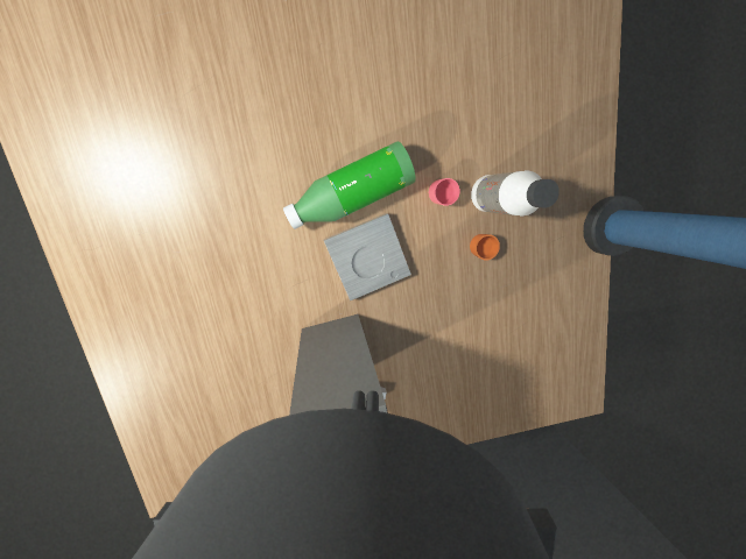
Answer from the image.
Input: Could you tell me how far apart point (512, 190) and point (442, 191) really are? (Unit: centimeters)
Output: 10.7 cm.
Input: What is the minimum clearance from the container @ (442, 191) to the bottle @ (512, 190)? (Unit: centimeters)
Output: 2.9 cm.
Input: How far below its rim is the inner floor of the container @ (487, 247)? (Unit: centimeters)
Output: 1.6 cm.
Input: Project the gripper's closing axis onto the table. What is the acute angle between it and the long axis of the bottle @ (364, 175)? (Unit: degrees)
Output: 24 degrees.
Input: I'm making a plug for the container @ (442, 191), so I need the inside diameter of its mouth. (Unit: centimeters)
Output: 3.3 cm.
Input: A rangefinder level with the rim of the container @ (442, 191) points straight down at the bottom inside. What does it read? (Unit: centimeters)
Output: 2.2 cm.
